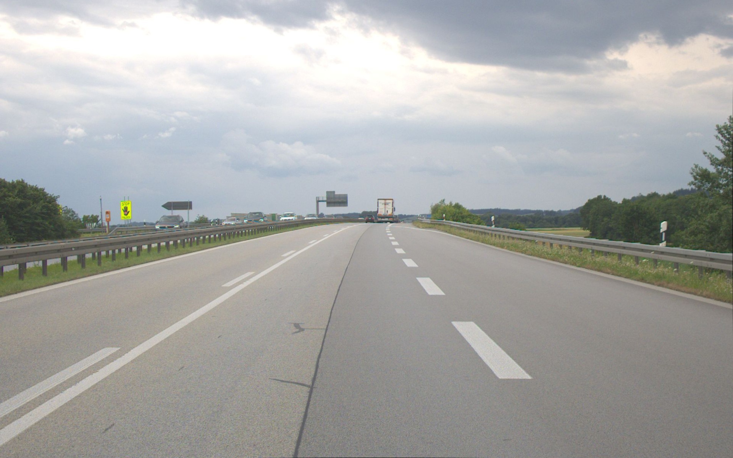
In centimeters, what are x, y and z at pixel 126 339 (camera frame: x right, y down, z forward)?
(-269, 129, 1476)

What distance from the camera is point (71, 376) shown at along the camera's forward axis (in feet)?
37.8

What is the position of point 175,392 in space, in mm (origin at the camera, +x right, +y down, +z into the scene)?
(-1526, 1353, 10610)

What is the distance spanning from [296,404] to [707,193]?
37444 millimetres

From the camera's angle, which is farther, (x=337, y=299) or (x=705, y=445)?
(x=337, y=299)

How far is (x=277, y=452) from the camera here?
805 cm

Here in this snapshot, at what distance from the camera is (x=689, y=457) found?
8012 mm

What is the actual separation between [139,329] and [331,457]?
8.31m

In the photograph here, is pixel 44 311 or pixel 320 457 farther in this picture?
pixel 44 311

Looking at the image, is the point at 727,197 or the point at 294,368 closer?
the point at 294,368

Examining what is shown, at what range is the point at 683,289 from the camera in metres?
25.1

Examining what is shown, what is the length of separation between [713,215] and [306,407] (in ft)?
120

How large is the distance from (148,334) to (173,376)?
12.2 ft

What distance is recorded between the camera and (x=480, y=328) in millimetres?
16510

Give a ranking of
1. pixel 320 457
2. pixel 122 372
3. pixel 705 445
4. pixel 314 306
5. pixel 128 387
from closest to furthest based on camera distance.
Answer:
pixel 320 457, pixel 705 445, pixel 128 387, pixel 122 372, pixel 314 306

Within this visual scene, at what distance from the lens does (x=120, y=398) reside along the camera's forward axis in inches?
403

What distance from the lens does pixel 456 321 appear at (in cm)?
1755

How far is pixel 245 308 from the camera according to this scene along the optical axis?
19036mm

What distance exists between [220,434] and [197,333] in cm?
674

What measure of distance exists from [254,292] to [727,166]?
25.8 m

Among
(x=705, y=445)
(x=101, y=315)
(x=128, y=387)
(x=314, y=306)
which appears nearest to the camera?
(x=705, y=445)

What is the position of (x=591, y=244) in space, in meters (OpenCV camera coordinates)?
(7.07, 0.63, 40.75)

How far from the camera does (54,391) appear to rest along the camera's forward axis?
1051 centimetres
